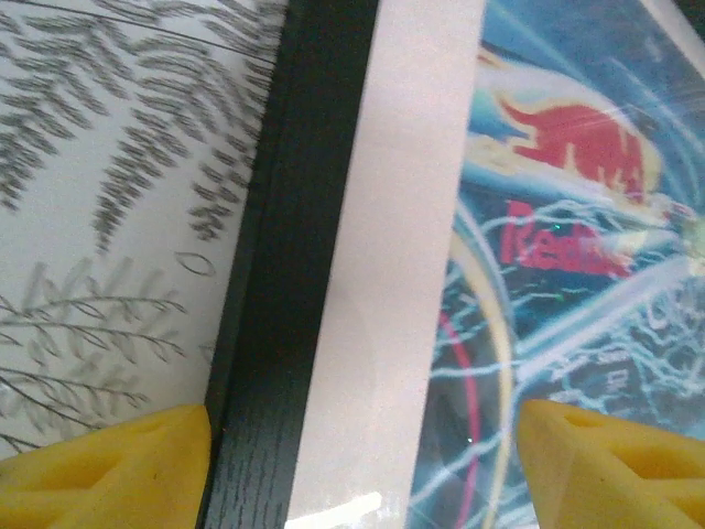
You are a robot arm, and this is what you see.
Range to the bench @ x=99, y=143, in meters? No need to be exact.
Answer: 0.09
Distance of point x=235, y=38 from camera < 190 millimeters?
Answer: yes
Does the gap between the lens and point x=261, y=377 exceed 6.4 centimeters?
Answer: yes
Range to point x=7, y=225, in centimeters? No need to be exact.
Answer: 8
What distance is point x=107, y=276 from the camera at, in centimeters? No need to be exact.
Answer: 9
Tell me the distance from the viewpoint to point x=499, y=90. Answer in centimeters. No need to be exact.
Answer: 16
